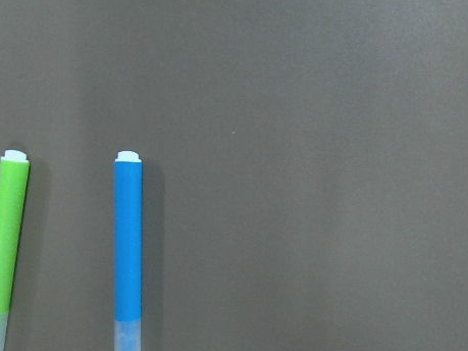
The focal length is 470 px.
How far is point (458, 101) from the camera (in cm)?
26.5
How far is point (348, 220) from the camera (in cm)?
27.2
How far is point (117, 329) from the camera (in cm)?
27.4
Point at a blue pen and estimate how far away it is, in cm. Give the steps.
Pixel: (128, 168)
Edge pixels: (115, 266), (141, 266)
Apparent size = 141 − 115 = 26 px
True size ≈ 1.4 cm
Depth = focal length × true size / apparent size = 470 × 1.4 / 26 = 25.3 cm
